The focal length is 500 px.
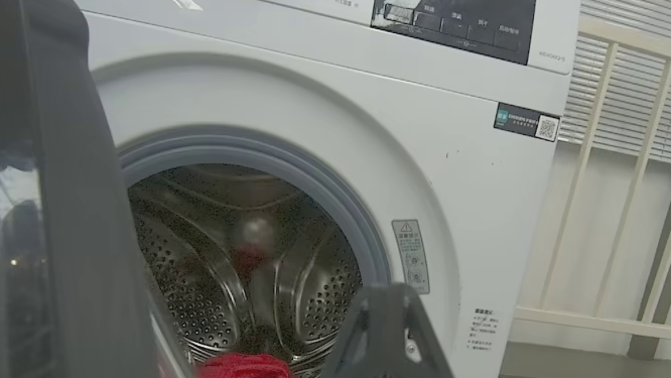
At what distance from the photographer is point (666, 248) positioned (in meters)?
1.412

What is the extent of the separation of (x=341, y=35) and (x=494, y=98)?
14.8 centimetres

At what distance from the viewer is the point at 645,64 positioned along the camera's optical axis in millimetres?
1330

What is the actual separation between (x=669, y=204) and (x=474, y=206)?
1.306m

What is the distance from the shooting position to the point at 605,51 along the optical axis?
4.241 ft

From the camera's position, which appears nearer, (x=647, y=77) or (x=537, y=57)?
(x=537, y=57)

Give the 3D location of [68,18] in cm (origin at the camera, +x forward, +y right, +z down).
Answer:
(16.2, -8.2, -5.2)

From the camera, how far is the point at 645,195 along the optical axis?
4.597 feet

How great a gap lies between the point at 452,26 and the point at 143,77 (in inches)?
10.53

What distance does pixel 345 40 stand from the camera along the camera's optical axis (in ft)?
1.398

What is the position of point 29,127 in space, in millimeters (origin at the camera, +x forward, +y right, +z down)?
(120, -70, -14)

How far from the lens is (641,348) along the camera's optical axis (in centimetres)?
153.4

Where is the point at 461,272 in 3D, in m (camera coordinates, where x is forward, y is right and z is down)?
(0.472, 0.125, 0.084)

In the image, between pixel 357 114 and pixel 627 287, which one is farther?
pixel 627 287

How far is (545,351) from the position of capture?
56.24 inches

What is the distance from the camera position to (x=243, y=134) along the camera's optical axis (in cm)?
45.1

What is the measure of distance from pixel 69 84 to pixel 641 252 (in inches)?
64.86

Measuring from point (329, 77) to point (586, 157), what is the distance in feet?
3.841

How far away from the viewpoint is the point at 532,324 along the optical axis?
1455 millimetres

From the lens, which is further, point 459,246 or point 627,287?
point 627,287

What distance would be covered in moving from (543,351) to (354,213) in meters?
1.234
